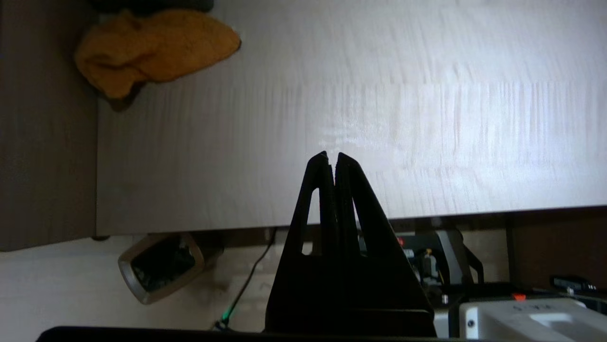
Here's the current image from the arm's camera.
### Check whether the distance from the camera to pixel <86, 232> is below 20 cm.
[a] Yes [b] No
b

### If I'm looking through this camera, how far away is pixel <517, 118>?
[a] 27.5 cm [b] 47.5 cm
b

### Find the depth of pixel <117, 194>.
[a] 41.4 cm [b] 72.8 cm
a

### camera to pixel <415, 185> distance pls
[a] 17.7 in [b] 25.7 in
a

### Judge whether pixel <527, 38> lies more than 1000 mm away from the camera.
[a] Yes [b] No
b

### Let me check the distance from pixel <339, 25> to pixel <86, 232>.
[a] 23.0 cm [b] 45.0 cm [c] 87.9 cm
b

